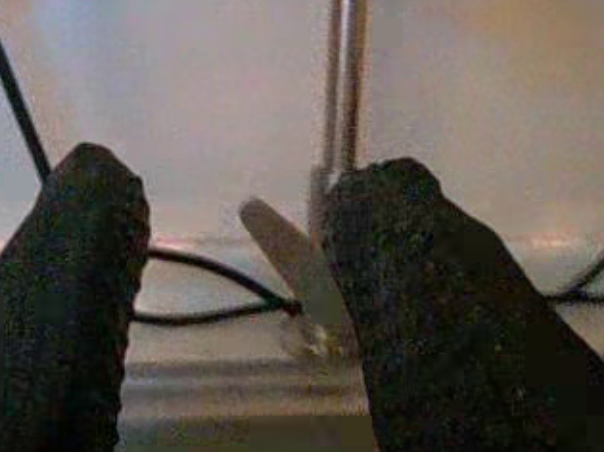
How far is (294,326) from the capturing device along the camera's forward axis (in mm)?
408

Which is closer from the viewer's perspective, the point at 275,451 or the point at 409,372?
the point at 409,372

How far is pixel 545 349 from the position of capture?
0.07m

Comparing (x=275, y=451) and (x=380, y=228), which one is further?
(x=275, y=451)

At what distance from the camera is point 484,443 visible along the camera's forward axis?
0.235ft

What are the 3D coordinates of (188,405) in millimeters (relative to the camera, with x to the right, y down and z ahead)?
(-50, 78, 342)

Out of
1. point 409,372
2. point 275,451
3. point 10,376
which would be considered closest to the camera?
point 10,376

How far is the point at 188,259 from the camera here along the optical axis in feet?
1.27

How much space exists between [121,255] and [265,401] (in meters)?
0.28

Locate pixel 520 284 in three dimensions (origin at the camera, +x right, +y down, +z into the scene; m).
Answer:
(0.021, 0.006, 0.082)

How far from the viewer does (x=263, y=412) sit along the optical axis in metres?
0.34

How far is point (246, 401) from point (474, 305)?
28.3 centimetres

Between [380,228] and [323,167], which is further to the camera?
[323,167]

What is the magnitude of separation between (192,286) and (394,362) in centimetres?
32.4

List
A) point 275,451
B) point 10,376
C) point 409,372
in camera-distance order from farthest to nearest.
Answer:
1. point 275,451
2. point 409,372
3. point 10,376

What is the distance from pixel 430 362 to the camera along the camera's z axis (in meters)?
0.08

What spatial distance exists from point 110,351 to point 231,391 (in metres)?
0.29

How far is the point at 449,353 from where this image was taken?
0.08 meters

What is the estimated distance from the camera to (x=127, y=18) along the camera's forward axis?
37.2 centimetres

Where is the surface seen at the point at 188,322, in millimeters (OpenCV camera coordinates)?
(-59, 50, 403)

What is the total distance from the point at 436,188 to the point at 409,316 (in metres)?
0.02

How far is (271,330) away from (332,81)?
0.438ft

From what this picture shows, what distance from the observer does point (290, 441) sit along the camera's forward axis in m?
0.35
